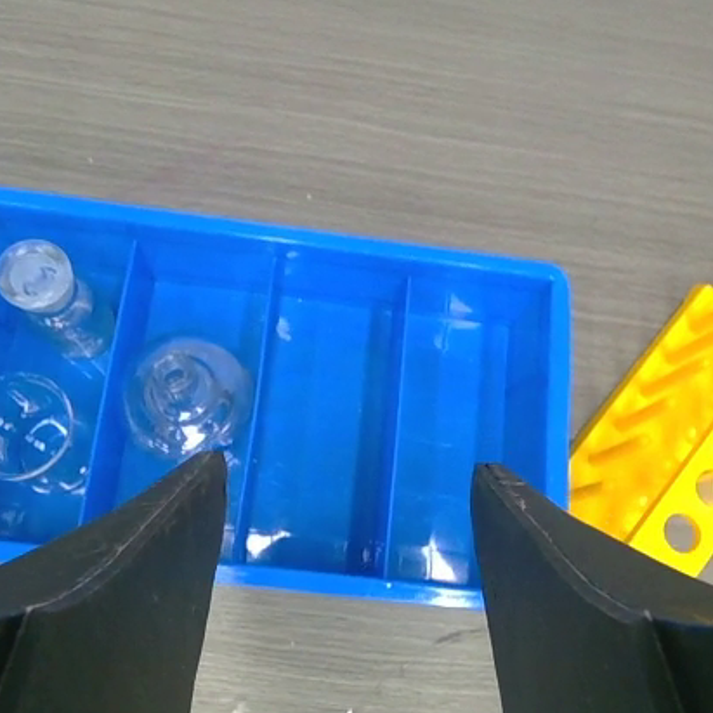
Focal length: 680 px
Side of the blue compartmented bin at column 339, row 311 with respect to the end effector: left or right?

Left

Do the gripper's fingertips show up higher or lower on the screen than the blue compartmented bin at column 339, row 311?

Lower

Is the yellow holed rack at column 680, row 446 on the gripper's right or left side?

Right

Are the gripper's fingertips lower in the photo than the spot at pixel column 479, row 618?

No

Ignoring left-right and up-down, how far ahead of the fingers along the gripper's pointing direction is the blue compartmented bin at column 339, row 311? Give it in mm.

259 millimetres

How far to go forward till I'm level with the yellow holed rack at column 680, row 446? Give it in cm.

15.0 centimetres

